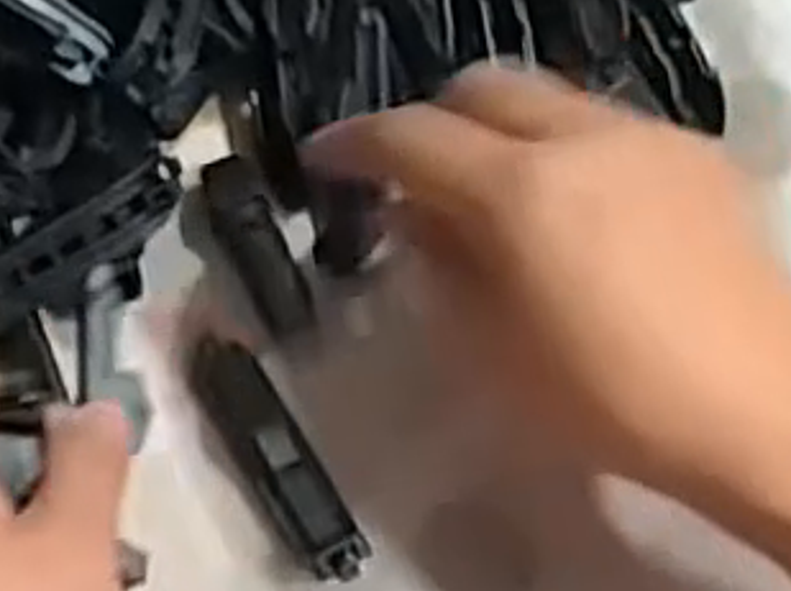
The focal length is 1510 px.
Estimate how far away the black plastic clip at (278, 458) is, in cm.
40.0
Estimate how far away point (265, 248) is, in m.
0.41
